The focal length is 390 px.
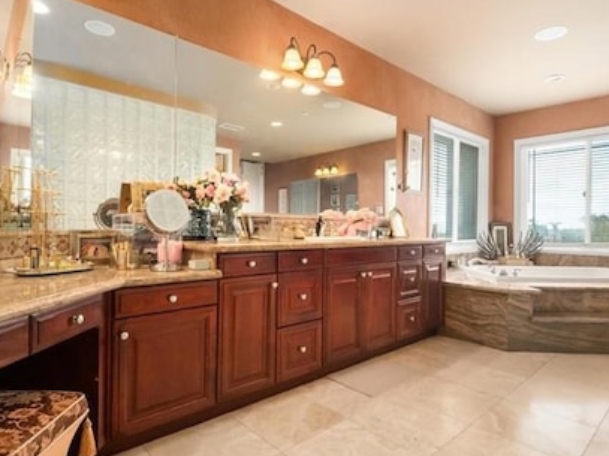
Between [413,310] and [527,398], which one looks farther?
[413,310]

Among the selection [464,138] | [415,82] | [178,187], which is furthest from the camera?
[464,138]

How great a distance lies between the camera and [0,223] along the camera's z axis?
175 centimetres

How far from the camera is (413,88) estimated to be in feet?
13.1

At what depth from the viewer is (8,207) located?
5.82ft

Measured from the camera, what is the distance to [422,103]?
13.5 ft

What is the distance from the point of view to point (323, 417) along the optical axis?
2014 mm

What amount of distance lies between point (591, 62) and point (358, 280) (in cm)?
312

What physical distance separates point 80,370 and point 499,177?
5.27m

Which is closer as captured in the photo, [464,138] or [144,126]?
[144,126]

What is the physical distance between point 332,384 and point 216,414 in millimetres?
764

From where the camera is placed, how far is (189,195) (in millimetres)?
2151

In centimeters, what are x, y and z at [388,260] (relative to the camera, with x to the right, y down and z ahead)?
(64, 25, 294)

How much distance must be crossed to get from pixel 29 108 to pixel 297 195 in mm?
1795

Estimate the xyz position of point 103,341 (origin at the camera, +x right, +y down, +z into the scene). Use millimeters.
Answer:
(-815, 463, 1562)

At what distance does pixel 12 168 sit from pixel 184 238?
0.86 m

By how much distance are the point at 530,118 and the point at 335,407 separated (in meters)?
4.62

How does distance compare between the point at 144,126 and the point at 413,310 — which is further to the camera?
the point at 413,310

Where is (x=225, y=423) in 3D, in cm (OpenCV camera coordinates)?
(-40, 99, 194)

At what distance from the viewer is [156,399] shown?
1711mm

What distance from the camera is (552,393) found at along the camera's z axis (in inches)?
90.9

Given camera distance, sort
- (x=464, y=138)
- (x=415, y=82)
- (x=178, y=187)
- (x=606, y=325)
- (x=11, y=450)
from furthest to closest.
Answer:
1. (x=464, y=138)
2. (x=415, y=82)
3. (x=606, y=325)
4. (x=178, y=187)
5. (x=11, y=450)

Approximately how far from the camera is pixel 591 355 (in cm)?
301
